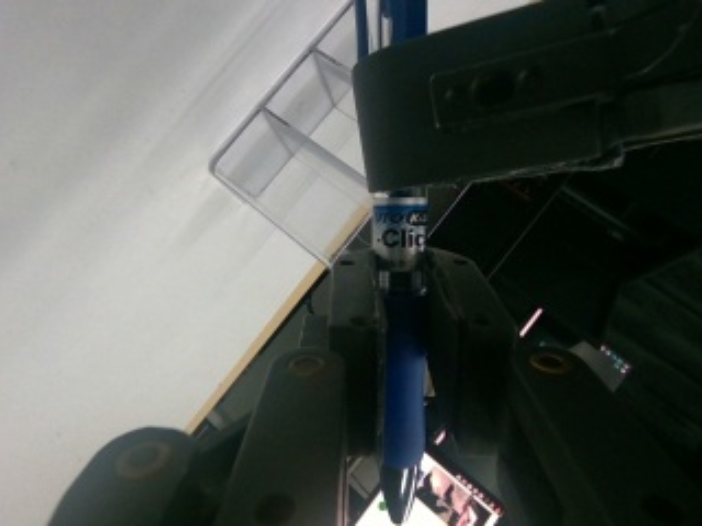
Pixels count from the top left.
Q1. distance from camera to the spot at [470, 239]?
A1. About 2195 millimeters.

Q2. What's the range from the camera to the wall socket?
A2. The camera can't see the wall socket from here.

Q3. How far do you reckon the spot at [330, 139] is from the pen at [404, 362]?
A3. Approximately 256 millimeters.

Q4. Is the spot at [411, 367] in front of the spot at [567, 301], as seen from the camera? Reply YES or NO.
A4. YES.

